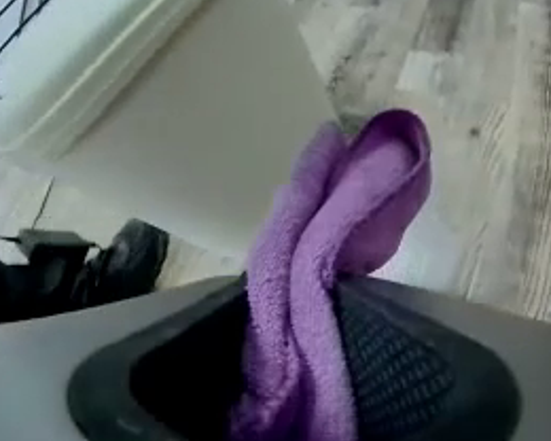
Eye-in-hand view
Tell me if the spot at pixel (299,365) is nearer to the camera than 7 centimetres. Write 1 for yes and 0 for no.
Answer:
0
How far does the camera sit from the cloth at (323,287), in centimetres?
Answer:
About 10 centimetres.
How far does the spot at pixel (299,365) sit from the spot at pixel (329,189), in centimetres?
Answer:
I'd say 6 centimetres.
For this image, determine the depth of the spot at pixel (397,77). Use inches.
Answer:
Looks like 20 inches.
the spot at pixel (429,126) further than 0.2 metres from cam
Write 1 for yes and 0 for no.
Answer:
1
